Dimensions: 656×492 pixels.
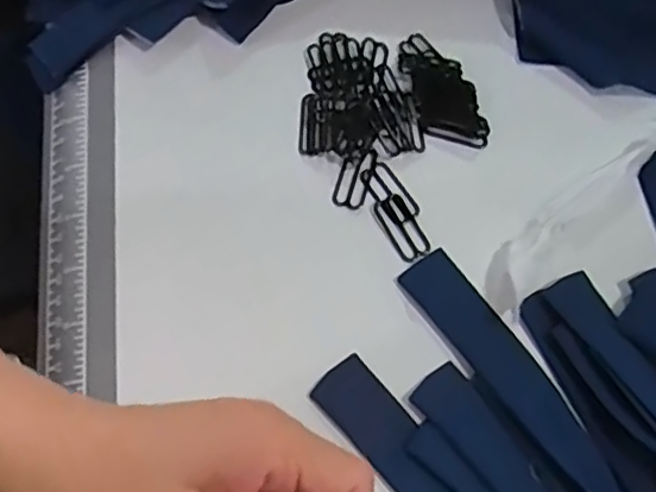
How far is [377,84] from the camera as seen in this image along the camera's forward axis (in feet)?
1.15

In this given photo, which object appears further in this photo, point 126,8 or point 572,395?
point 126,8

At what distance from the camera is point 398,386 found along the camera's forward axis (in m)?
0.30

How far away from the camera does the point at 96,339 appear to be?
0.30 m

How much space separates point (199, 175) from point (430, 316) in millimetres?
126

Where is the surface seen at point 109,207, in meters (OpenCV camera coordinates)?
(-0.100, -0.018, 0.320)

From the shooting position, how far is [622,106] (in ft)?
1.16

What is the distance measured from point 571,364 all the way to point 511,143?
111mm

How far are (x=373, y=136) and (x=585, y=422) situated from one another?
0.528 ft

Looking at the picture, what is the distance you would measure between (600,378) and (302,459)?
0.492 ft

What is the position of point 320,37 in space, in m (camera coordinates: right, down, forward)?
(-0.004, -0.107, 0.357)

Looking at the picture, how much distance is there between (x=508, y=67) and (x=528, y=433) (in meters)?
0.18

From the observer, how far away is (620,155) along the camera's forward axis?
1.129ft

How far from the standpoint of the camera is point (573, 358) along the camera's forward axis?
30.7cm

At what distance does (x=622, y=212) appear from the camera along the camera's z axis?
0.34m

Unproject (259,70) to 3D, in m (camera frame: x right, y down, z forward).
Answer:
(-0.034, -0.088, 0.349)

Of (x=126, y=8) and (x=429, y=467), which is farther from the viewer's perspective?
(x=126, y=8)

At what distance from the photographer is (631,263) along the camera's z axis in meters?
0.33

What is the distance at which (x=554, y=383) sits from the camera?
0.992 feet

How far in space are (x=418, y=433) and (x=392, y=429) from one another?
11mm
